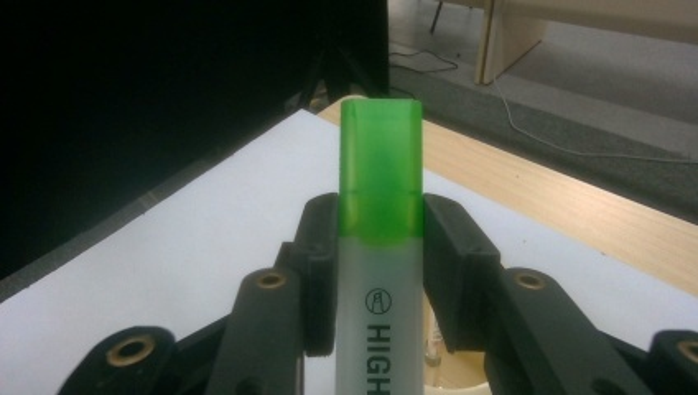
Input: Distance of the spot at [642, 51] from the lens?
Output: About 170.4cm.
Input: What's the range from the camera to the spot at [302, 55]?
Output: About 126.3cm.
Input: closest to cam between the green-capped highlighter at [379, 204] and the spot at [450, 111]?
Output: The green-capped highlighter at [379, 204].
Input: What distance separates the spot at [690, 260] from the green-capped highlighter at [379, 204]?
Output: About 37.4cm.
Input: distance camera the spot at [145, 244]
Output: About 38.0cm.
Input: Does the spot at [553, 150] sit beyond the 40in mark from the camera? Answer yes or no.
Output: Yes.
